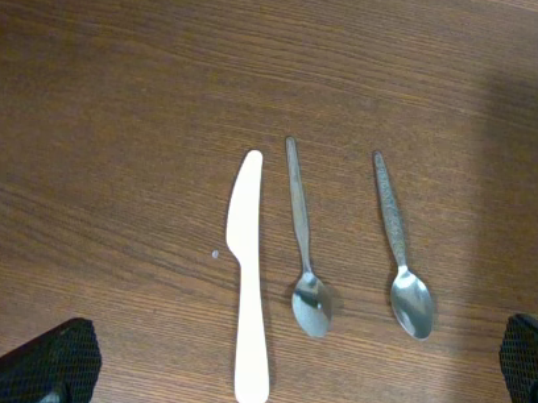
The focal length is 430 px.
[request] how far left or right do the fingers have to go to be in line with the white knife
A. right: 4.3 cm B. left: 4.3 cm
[reply] B. left: 4.3 cm
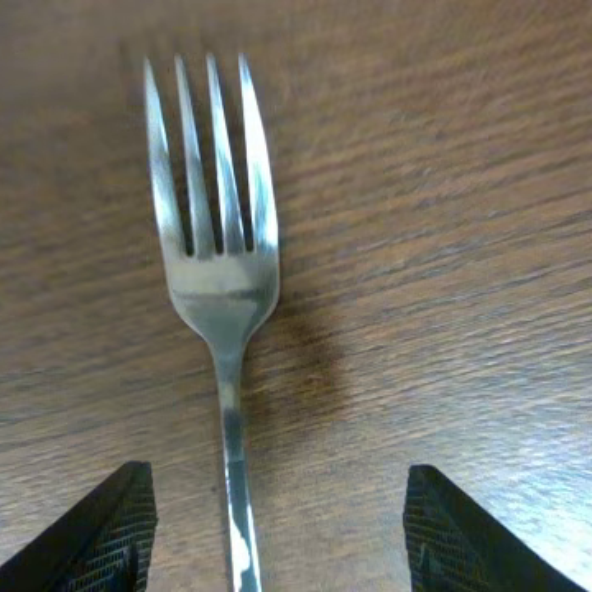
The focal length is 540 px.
[request] how far left or right do the fingers have to go to be in line with the fork
[reply] left: 1.2 cm
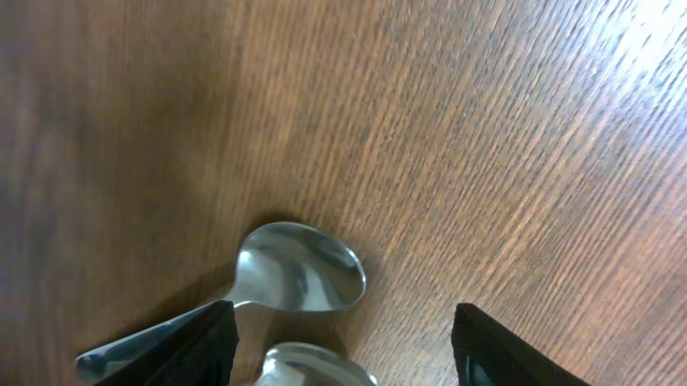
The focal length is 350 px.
[request] how far left or right do the fingers have to go to be in line with the steel spoon at [298, 268]
[reply] left: 1.7 cm
